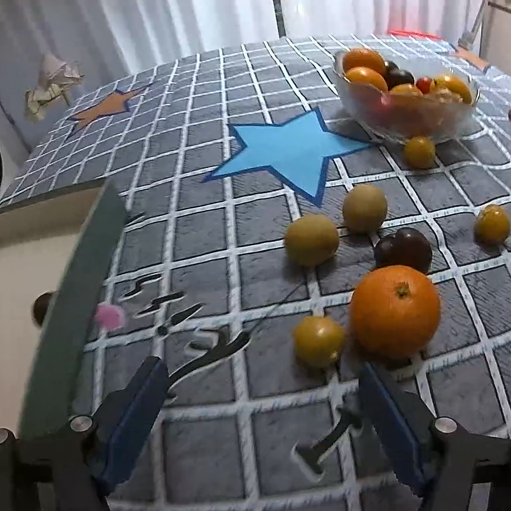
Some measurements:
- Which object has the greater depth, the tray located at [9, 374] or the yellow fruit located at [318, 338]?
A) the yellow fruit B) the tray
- B
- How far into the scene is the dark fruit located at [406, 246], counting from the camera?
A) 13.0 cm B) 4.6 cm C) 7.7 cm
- A
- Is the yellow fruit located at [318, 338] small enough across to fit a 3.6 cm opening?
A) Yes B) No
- A
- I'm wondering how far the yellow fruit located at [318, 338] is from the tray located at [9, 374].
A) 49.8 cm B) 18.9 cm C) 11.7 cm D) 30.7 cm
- B
